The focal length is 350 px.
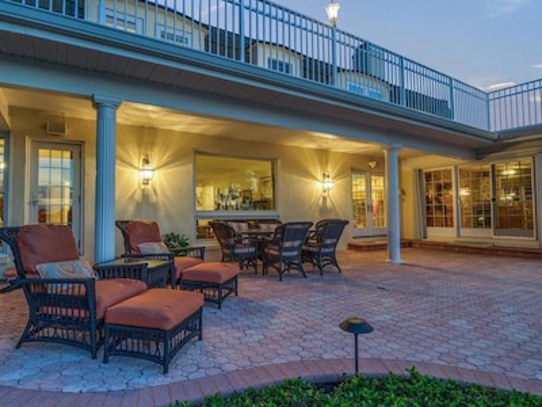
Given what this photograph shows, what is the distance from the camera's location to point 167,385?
88.1 inches

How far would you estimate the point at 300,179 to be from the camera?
31.1ft

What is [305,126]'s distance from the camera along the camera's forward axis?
6.33 m

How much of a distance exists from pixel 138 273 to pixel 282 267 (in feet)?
10.0

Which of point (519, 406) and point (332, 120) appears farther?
point (332, 120)

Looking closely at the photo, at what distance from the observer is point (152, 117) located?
237 inches

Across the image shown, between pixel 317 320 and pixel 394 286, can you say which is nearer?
pixel 317 320

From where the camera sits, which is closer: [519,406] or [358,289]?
[519,406]

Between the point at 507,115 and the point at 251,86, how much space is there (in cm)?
755

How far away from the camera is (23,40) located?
322 cm

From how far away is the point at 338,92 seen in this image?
582 cm

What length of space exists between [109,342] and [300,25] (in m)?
5.31

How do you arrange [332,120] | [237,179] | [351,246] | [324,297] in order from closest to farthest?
[324,297]
[332,120]
[237,179]
[351,246]

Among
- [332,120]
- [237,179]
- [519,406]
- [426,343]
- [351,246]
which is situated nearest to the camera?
[519,406]

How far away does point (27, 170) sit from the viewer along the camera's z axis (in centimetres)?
544

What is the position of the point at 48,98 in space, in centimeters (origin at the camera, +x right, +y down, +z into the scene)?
(-315, -148, 465)

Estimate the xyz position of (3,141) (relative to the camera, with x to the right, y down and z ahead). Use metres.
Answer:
(-4.34, -1.00, 5.27)

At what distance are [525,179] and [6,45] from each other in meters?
11.3

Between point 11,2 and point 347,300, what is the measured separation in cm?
485

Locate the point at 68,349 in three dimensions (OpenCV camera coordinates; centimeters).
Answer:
(-174, 124, 285)

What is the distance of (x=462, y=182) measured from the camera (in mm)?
10955

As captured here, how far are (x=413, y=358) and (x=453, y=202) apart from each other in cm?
932

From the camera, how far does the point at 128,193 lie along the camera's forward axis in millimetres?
6574
